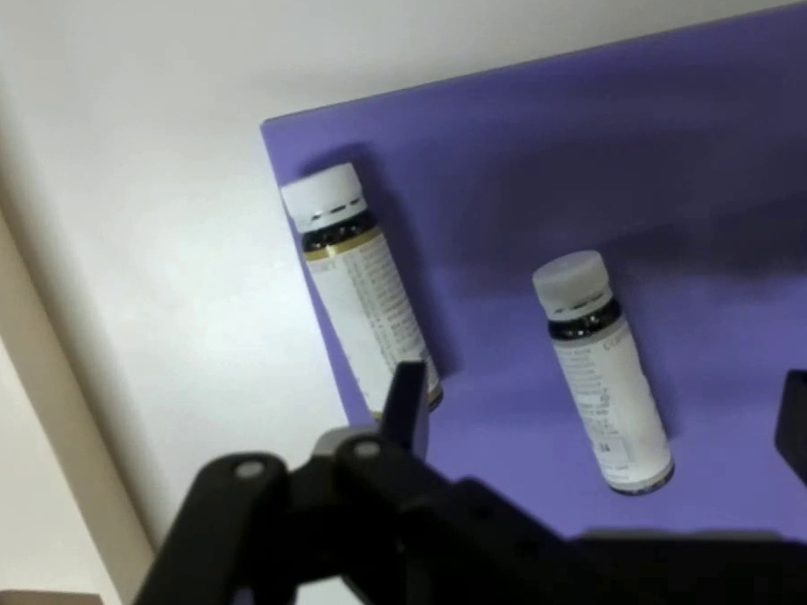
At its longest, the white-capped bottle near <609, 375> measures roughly 80 millimeters.
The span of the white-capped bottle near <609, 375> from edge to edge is 23 millimeters.
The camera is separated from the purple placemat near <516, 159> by 198 millimeters.
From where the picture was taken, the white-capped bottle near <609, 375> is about 197 millimeters away.
